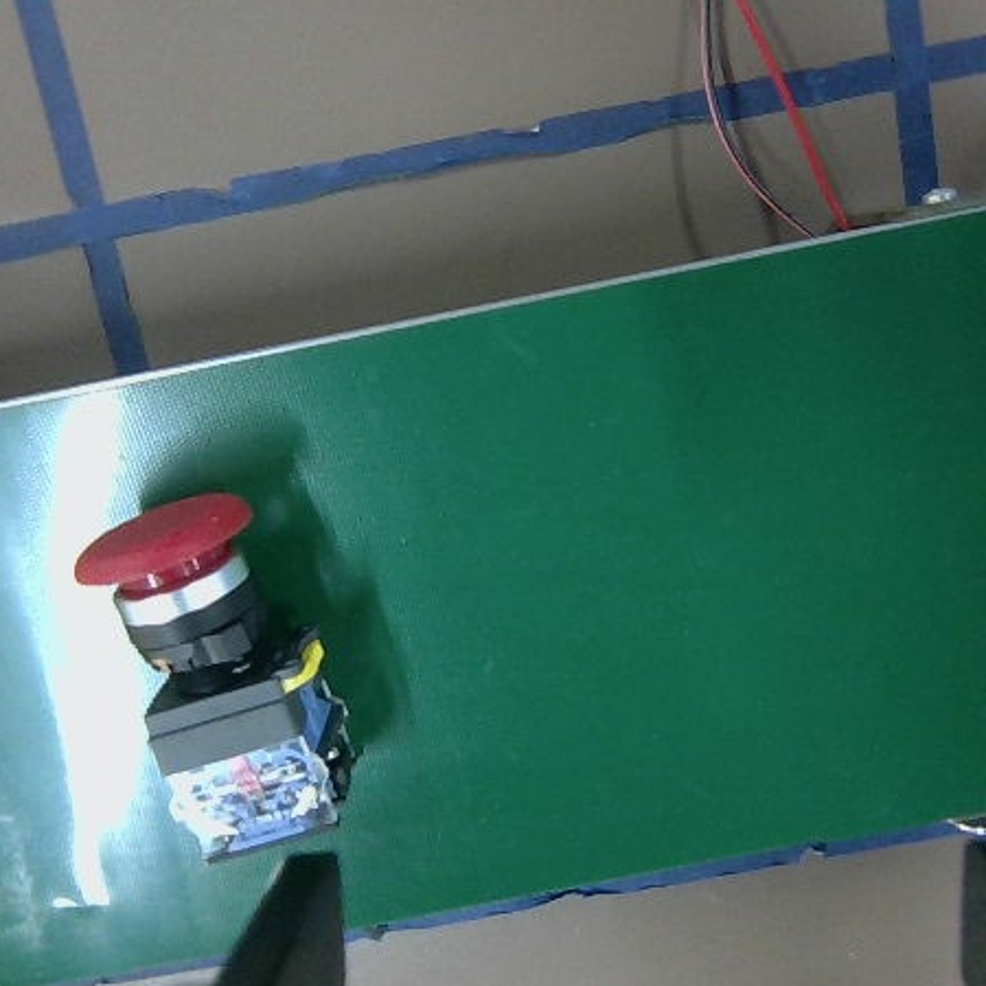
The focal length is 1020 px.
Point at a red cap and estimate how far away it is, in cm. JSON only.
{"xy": [167, 544], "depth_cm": 21.6}
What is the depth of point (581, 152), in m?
0.29
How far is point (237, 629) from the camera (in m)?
0.23
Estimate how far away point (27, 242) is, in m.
0.29
